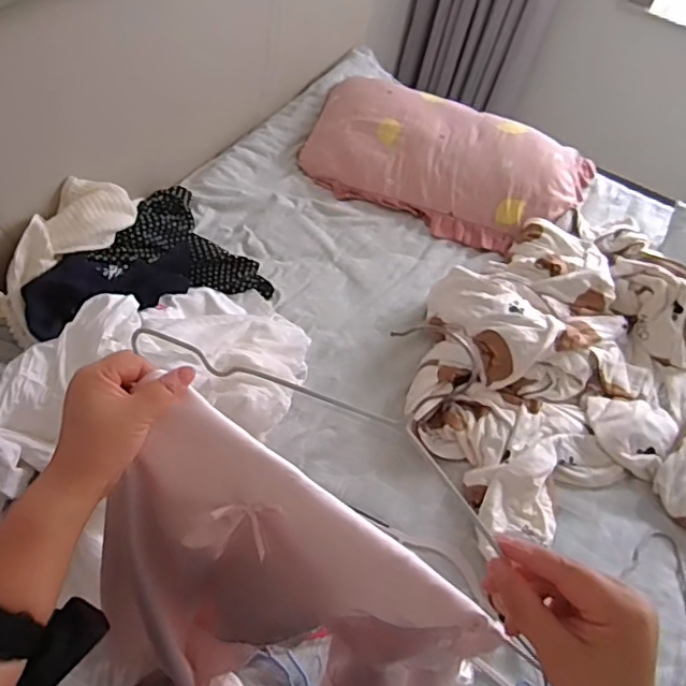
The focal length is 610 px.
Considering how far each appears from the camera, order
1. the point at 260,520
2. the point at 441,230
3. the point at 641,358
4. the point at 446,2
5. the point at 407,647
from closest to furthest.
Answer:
the point at 260,520
the point at 407,647
the point at 641,358
the point at 441,230
the point at 446,2

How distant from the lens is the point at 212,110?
1.460 m

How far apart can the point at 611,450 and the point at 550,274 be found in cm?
37.3

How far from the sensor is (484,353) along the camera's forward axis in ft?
3.804

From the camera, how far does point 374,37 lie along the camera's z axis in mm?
2587

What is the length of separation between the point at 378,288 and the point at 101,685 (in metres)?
0.913

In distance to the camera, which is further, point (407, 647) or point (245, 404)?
point (245, 404)

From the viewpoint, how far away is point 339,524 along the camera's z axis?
0.444 m

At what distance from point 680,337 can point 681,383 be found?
0.095 m

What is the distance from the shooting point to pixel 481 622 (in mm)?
434

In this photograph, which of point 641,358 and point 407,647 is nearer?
point 407,647

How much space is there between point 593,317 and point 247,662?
94.0 centimetres

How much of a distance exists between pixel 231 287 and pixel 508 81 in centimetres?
175.6

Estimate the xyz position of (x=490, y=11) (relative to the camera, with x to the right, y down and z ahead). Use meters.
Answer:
(0.536, -1.236, 2.344)

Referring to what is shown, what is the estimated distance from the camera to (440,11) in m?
2.434

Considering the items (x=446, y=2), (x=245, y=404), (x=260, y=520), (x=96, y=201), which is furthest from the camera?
(x=446, y=2)

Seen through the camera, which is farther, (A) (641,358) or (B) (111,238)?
(A) (641,358)

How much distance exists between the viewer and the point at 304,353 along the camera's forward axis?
1156mm

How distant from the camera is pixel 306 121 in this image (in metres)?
1.629

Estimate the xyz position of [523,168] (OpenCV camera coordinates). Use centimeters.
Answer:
(42.8, -42.3, 152.8)

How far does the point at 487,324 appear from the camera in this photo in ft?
3.825

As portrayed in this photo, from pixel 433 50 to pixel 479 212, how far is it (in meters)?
1.357

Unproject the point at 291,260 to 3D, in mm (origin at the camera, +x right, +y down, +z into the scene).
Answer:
(-121, -189, 1379)
